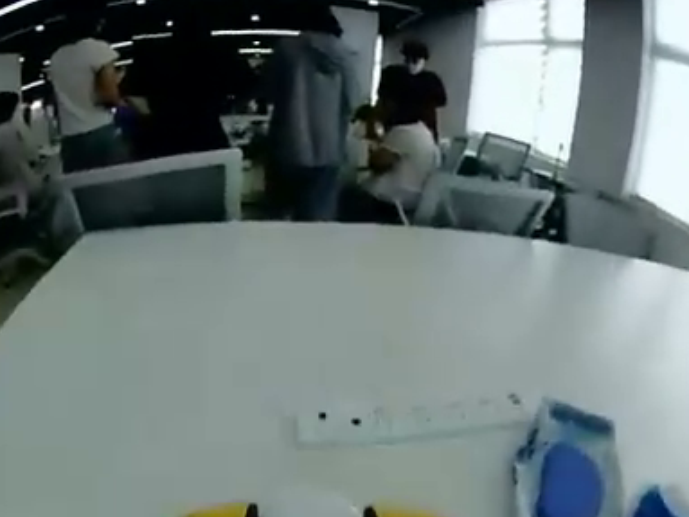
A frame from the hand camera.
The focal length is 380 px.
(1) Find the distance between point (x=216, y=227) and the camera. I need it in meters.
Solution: Roughly 0.806 m.
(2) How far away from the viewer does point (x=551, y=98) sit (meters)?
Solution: Roughly 3.225 m.
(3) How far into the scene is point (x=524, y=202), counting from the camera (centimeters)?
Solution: Roughly 99.8 cm.
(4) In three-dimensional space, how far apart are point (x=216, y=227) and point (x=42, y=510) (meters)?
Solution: Roughly 0.667 m.
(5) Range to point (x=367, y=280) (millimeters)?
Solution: Roughly 628 mm.
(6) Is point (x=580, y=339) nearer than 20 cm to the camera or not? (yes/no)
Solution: No.
